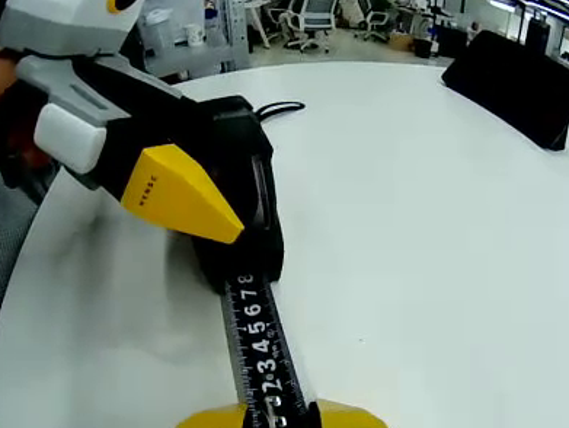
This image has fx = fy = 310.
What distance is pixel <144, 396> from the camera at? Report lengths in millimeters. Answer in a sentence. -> Pixel <144, 396> sits 117 mm from the camera.
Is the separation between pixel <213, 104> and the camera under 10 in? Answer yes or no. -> Yes
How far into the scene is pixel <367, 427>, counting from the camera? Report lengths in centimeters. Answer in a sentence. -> Seen from the camera, pixel <367, 427> lies at a depth of 7.7 cm.
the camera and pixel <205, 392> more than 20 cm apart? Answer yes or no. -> No
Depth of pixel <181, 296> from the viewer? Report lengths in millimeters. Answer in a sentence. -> From where the picture was taken, pixel <181, 296> is about 161 mm away.
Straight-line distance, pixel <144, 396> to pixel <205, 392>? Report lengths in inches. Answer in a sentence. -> Going straight from pixel <144, 396> to pixel <205, 392> covers 1.2 in.
